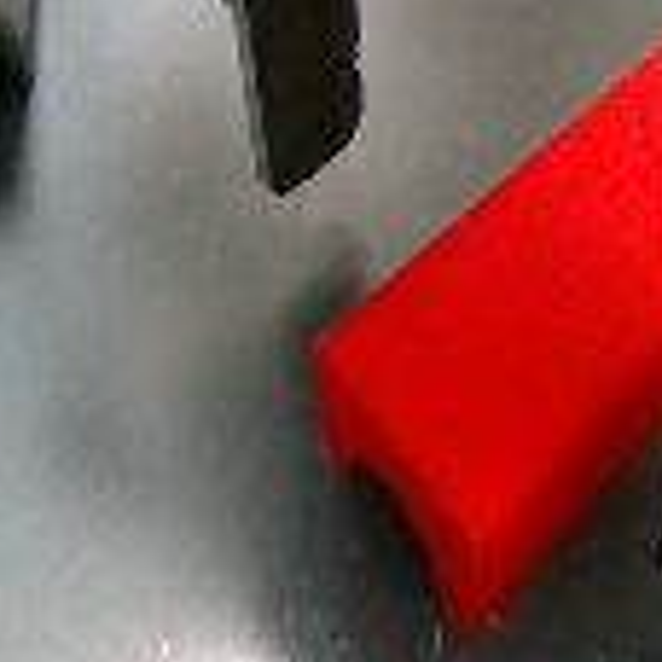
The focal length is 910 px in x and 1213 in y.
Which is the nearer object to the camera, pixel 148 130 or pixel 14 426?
pixel 14 426

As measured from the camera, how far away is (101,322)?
18.2cm

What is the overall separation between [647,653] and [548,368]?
0.039m

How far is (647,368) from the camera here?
138 millimetres

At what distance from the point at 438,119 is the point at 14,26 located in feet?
0.306

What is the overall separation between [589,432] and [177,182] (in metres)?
0.101

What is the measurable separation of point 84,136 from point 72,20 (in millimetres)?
30

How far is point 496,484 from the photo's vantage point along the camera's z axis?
0.130 m

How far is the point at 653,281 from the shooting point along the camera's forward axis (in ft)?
0.484

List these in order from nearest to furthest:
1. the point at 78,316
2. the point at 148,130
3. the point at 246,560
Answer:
the point at 246,560
the point at 78,316
the point at 148,130

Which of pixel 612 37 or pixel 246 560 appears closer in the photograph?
pixel 246 560

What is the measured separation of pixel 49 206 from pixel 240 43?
54 millimetres

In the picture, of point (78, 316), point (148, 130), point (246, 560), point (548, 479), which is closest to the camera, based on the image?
point (548, 479)

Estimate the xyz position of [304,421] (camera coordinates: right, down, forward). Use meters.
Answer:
(-0.004, 0.013, 0.167)

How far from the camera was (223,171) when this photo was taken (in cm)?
19.9

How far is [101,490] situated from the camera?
163 mm

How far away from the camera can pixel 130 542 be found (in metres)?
0.158

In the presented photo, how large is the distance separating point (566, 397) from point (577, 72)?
0.089m

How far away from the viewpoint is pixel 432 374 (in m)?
0.141

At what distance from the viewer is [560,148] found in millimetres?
164

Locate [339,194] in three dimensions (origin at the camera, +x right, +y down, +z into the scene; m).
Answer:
(0.002, -0.021, 0.194)

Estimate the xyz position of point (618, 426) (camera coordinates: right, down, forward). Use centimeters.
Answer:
(4.5, 1.1, 13.9)

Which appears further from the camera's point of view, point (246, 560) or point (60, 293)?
point (60, 293)
